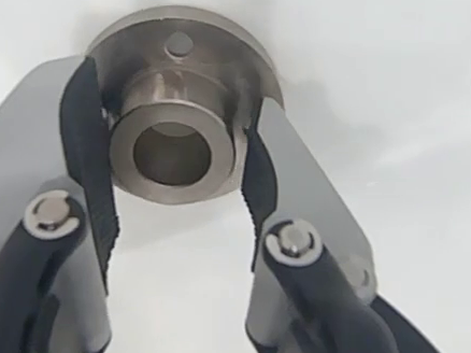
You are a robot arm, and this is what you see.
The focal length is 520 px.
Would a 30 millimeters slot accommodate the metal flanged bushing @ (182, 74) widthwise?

No

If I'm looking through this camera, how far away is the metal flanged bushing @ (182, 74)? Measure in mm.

It's about 123 millimeters away.

